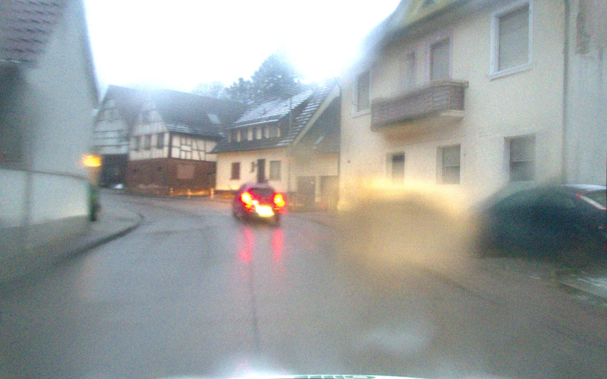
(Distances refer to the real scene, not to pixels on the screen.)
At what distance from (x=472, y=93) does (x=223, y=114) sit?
36023mm

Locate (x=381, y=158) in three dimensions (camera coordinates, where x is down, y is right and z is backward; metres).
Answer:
(-1.06, 2.87, -20.05)

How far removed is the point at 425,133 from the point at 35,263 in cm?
1253

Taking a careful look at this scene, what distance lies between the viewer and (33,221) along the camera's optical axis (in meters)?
10.3

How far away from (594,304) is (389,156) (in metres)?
13.3

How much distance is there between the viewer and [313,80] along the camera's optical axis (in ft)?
124

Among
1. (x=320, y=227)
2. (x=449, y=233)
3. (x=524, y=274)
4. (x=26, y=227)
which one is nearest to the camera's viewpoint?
(x=524, y=274)

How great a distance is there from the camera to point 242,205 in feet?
64.5

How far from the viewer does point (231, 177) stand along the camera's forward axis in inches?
1642

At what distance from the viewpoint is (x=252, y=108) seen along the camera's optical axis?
148 ft

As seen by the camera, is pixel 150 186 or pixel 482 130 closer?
pixel 482 130

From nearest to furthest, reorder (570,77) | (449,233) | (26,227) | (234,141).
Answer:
(26,227), (570,77), (449,233), (234,141)

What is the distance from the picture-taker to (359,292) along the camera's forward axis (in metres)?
7.47

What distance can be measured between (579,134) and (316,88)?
26997 millimetres

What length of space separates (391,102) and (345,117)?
5092 mm

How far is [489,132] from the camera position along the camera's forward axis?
48.5 ft

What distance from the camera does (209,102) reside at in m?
48.6

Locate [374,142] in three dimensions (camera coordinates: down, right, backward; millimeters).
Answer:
(-1693, 2660, -20647)

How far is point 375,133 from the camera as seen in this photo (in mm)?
20337

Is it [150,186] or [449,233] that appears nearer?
[449,233]

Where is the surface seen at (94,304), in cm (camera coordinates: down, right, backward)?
(141, -267, -637)

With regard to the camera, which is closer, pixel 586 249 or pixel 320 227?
pixel 586 249

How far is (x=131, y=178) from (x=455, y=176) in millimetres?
36243
